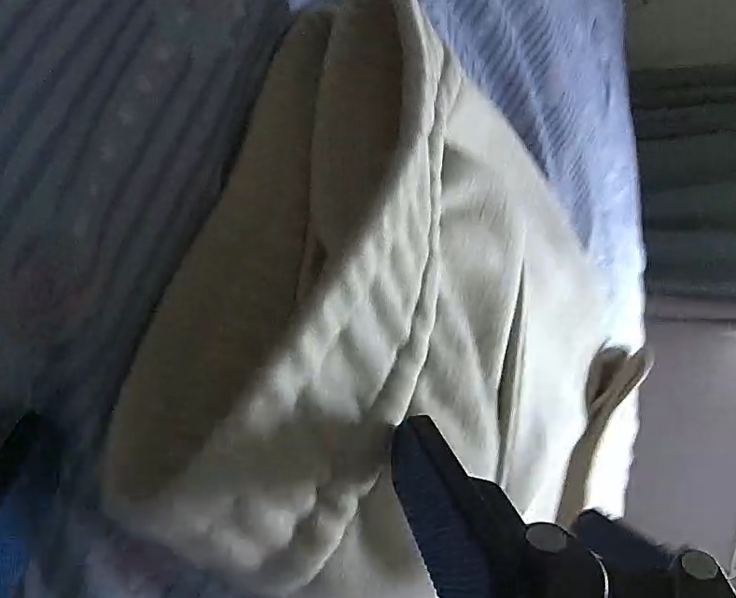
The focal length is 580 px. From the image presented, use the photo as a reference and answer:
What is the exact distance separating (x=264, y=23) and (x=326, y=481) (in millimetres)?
100

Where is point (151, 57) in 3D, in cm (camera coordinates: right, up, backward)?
(-3.8, 4.5, -9.4)

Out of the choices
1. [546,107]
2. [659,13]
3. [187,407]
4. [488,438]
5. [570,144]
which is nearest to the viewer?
[187,407]

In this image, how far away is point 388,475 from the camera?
0.115m

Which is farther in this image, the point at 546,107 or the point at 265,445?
the point at 546,107

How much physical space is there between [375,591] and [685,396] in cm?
194.2

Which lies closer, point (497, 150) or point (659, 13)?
point (497, 150)

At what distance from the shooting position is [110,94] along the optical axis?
0.285 ft

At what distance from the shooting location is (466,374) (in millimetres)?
153

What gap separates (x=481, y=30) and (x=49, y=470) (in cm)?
23.3

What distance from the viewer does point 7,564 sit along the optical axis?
6.8 cm

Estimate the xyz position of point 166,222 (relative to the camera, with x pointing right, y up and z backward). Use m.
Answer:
(-0.036, 0.014, -0.100)

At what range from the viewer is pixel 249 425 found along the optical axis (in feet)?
0.290

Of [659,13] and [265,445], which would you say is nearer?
[265,445]

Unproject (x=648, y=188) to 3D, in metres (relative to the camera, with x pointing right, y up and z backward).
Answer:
(1.066, 0.383, -1.942)

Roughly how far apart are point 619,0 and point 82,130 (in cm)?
153.7

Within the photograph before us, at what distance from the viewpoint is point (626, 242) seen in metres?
0.757

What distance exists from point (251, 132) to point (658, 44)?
250.9 cm

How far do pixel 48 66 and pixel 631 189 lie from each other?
1036 mm

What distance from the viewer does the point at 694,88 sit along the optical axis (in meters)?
1.989

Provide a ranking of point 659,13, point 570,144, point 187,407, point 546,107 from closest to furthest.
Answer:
point 187,407, point 546,107, point 570,144, point 659,13

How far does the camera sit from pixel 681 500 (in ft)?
5.226

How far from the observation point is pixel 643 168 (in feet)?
6.504
